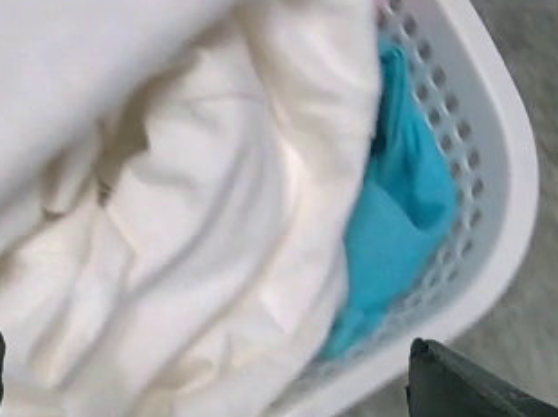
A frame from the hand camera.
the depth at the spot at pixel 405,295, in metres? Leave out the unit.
0.267
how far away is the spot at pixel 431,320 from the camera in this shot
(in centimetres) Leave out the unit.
23.5
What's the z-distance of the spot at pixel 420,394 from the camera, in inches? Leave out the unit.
5.5
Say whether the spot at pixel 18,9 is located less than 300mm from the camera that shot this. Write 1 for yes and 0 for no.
1
